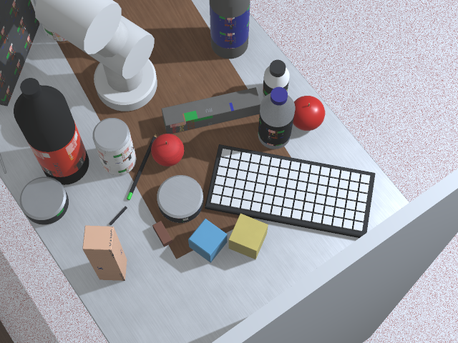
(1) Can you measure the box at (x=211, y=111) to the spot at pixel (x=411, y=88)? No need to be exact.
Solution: 4 ft
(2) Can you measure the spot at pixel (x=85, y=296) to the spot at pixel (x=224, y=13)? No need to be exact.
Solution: 2 ft
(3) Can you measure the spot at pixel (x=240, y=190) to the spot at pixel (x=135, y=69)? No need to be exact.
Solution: 1 ft
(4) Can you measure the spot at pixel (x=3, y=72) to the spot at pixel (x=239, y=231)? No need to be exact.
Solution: 2 ft
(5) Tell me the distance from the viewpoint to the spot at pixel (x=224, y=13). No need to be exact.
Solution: 5 ft
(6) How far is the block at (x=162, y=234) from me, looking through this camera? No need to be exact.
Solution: 5 ft
